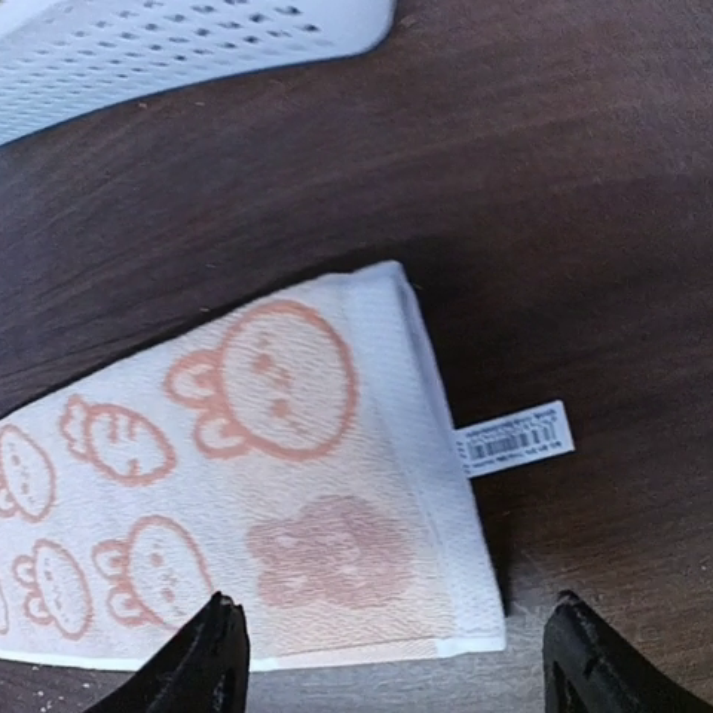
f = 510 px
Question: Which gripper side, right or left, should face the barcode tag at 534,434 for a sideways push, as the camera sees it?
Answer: right

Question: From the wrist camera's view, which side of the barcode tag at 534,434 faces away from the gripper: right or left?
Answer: right

